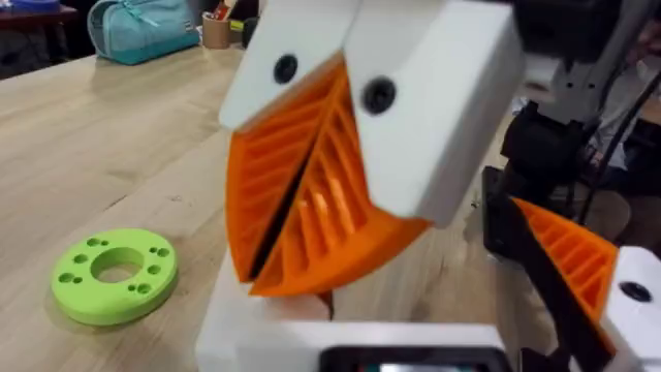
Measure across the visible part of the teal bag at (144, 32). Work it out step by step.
Actual size ~ 21.3 cm
Endpoints: (88, 32), (197, 32)
Size in pixels = 197 - 88 = 109 px
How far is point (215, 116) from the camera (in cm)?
57.4
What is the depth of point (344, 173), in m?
0.126
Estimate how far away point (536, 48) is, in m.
0.110
